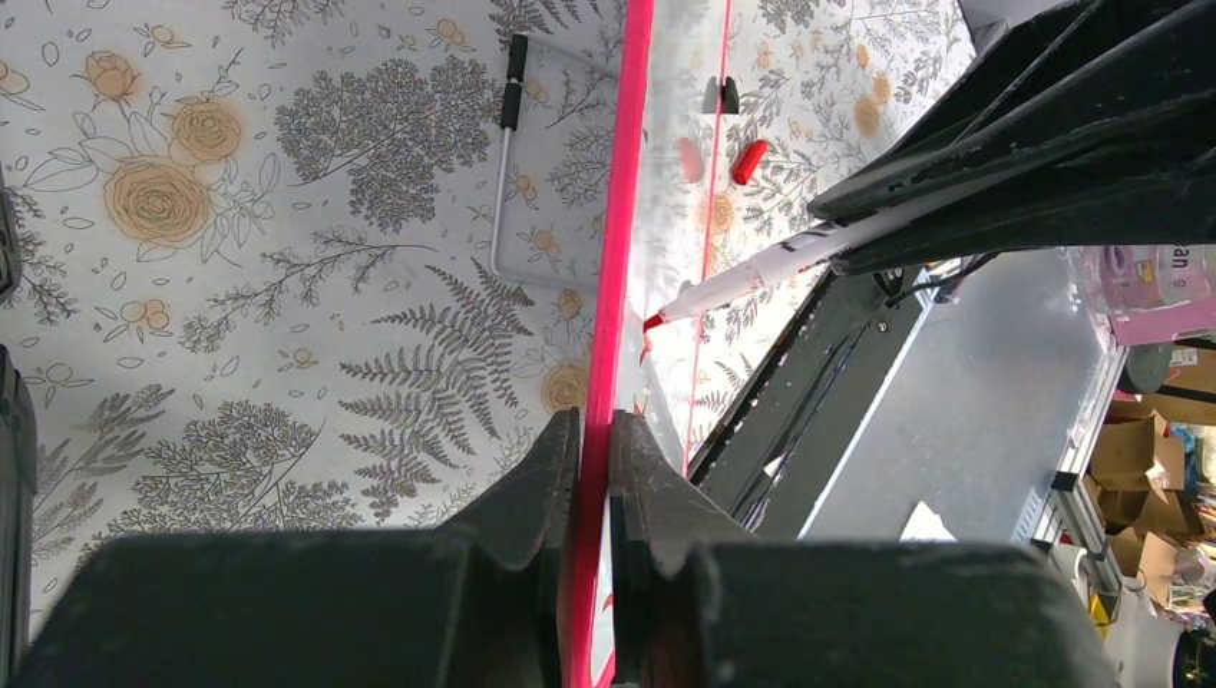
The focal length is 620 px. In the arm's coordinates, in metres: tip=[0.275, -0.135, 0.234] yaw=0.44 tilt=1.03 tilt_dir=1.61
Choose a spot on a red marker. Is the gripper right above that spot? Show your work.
Red marker: at (753, 154)
Spot straight below the gripper: (383, 396)
Gap right in the picture ≈ 0.275 m
Gap up in the picture ≈ 0.185 m
Picture right, in the arm's axes = (cos(yaw), sin(yaw)) = (cos(0.44), sin(0.44)) = (0.905, 0.426)
Picture up, in the arm's axes = (-sin(yaw), cos(yaw)) = (-0.426, 0.905)
Move = gap right × picture right + gap up × picture up = 0.275 × (0.905, 0.426) + 0.185 × (-0.426, 0.905) = (0.170, 0.285) m
Target = tip + move = (0.275, -0.135) + (0.170, 0.285) = (0.445, 0.150) m
Length of the move = √(0.170² + 0.285²) = 0.332 m
Lined up (within 0.02 m)? 0.332 ≥ 0.02, so no
